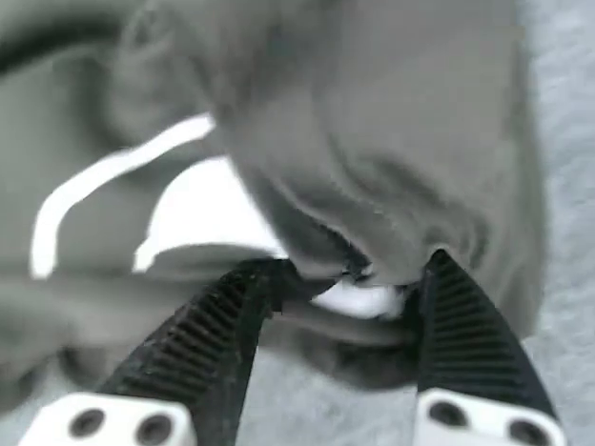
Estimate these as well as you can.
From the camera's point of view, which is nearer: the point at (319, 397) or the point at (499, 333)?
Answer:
point at (499, 333)
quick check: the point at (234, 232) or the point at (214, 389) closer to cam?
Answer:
point at (214, 389)
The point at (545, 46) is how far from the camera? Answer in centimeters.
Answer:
11.5
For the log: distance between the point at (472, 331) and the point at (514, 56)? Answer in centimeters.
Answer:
7.0
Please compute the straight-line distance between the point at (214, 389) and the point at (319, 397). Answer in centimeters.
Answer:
10.4
